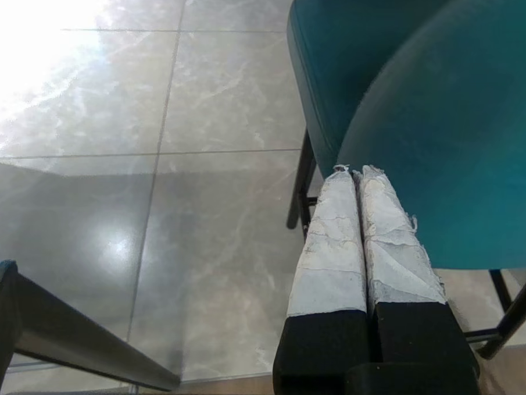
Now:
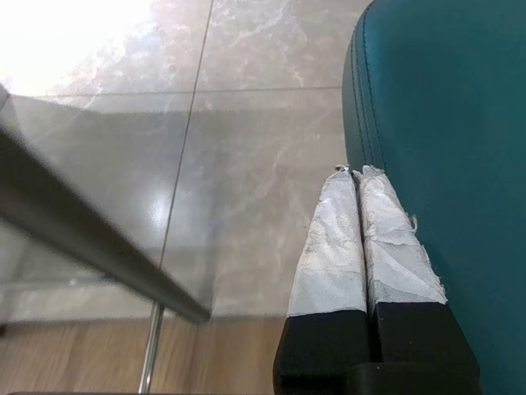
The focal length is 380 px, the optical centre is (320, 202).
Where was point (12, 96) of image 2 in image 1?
out of view
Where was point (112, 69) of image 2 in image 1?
[73, 129]
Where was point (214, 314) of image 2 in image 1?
[184, 380]
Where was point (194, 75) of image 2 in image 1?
[158, 136]
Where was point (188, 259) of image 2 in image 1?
[155, 326]
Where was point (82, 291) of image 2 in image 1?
[45, 371]
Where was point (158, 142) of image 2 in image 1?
[122, 206]
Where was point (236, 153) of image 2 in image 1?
[201, 216]
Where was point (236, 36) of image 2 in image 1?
[198, 96]
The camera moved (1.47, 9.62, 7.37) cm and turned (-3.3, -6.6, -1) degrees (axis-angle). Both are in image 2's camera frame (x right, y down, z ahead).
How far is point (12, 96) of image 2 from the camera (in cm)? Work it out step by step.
Same point in image 1: out of view, so can't triangulate
Depth by eye ≈ 102.9 cm
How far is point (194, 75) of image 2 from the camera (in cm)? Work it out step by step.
Same point in image 1: (158, 136)
Lens distortion: small
Corrected for the turn = (158, 136) rotated by (3.3, 6.6, 1) degrees = (207, 114)
Shift in y = 114 - 75 = 39 px
Pixels from centre = 114 - 202 = -88 px
Depth = (focal length · move down - pixels from centre · move ahead) / shift = (380 · 9.62 - (-88) · 7.37) / 39 = (3655.6 - (-648.56)) / 39 = 4304.16 / 39 = 110.4 cm
